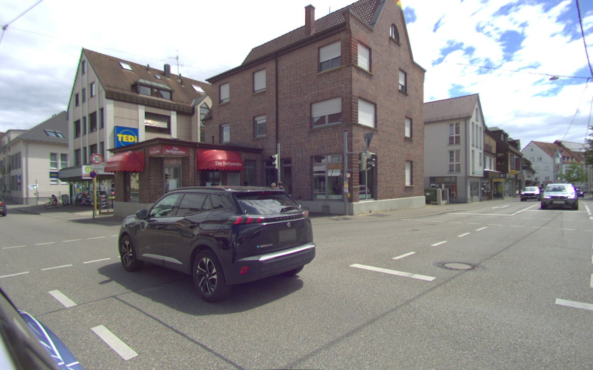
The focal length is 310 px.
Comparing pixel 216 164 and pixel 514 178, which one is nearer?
pixel 216 164

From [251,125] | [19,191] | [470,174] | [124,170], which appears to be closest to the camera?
[124,170]

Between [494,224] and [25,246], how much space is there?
52.3ft

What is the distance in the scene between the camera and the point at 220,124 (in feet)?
76.1

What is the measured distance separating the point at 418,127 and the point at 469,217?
30.7 feet

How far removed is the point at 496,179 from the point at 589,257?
4050cm

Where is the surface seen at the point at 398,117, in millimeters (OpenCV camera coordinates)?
(6972, -4205, 20101)

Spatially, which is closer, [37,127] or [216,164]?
[216,164]

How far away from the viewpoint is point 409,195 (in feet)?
69.7

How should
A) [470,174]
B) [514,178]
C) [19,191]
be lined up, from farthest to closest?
[514,178] → [19,191] → [470,174]

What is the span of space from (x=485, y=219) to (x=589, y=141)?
45212 millimetres

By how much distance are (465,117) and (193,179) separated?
83.5 ft

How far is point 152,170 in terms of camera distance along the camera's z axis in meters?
16.5

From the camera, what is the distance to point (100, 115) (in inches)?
1139

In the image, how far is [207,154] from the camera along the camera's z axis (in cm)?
1685

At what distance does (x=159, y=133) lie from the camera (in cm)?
3135

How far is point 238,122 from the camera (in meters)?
21.8

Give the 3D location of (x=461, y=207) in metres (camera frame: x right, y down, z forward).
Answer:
(13.52, 1.80, 24.59)

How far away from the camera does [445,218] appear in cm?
1499

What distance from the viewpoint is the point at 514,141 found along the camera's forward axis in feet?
161

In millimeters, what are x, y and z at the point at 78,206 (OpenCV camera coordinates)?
(-22516, 2345, 32530)

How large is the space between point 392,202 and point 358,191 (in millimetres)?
4016

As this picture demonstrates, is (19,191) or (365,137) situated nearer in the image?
(365,137)
